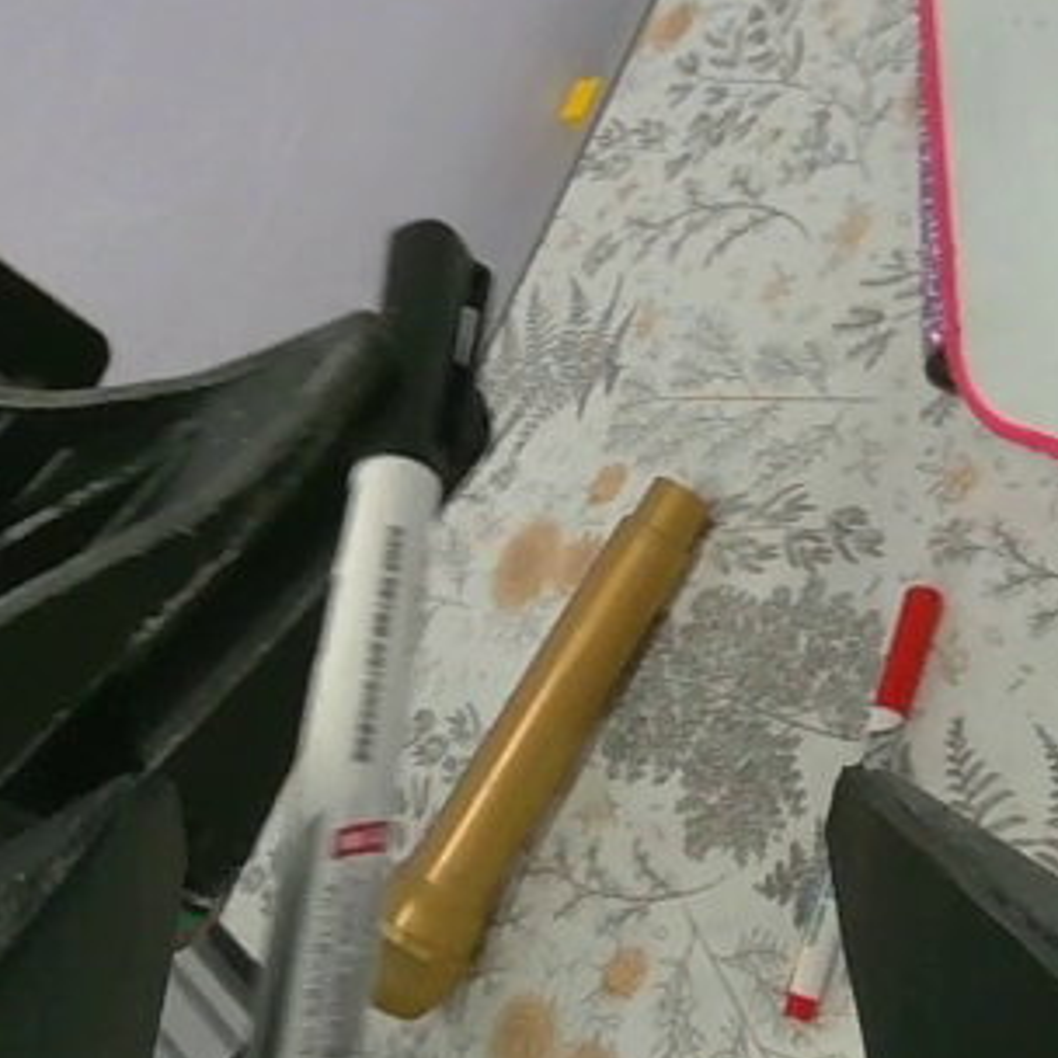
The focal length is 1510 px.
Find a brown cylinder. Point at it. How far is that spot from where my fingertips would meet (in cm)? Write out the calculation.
Where the fingertips would meet: at (503, 808), depth ≈ 14.9 cm
Brown cylinder: at (440, 899), depth ≈ 57.6 cm
Forward = object depth - fingertip depth = 57.6 - 14.9 = 42.7 cm
Right of the fingertips ≈ -2.7 cm
Down from the fingertips ≈ 8.7 cm
Total distance = sqrt(forward^2 + right^2 + down^2) = sqrt(42.7^2 + (-2.7)^2 + 8.7^2) = 43.7 cm
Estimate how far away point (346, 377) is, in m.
0.180
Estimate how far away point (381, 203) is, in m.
0.837
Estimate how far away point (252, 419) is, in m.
0.191
